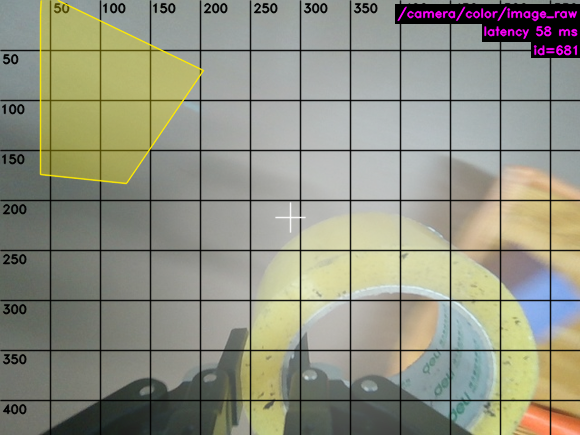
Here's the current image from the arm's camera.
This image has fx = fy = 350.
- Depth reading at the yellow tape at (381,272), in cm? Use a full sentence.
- The image puts the yellow tape at (381,272) at a depth of 11.9 cm.
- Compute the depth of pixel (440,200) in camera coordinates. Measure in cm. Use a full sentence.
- Pixel (440,200) has a depth from the camera of 35.4 cm.
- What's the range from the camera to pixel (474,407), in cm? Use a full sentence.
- The camera's distance to pixel (474,407) comes out to 13.5 cm.
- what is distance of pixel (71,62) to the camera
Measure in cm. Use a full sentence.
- The camera is separated from pixel (71,62) by 33.2 cm.
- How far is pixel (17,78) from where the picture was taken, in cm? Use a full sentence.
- Relative to the camera, pixel (17,78) sits at a depth of 33.6 cm.
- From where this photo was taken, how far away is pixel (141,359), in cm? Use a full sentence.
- The depth of pixel (141,359) is 39.6 cm.
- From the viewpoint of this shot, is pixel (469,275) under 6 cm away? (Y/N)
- N
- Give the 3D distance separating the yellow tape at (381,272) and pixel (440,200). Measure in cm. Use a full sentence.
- Between the yellow tape at (381,272) and pixel (440,200), the distance is 26.7 cm.
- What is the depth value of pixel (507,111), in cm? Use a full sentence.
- From the lens, pixel (507,111) is about 33.8 cm away.
